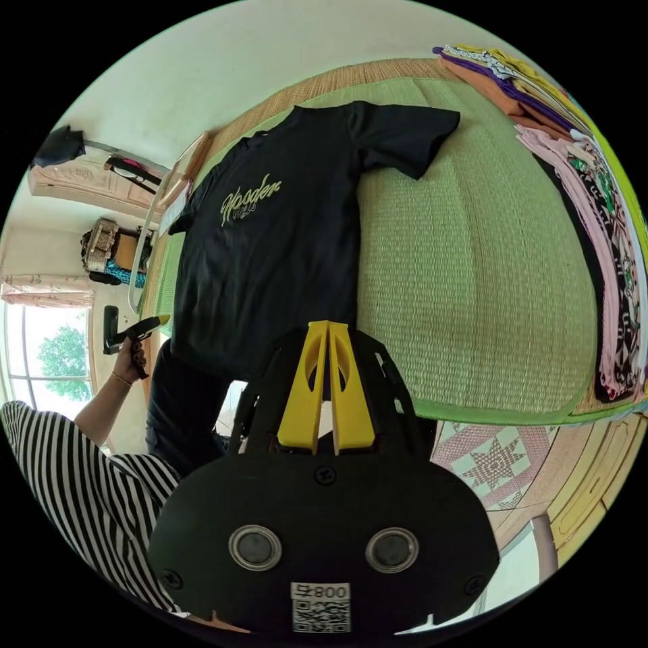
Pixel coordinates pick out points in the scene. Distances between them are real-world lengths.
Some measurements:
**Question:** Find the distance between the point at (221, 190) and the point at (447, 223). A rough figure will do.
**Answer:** 67 cm

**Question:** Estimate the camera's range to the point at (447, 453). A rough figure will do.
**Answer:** 72 cm

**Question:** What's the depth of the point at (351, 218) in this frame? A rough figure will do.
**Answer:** 27 cm

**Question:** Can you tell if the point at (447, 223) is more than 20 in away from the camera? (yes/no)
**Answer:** no

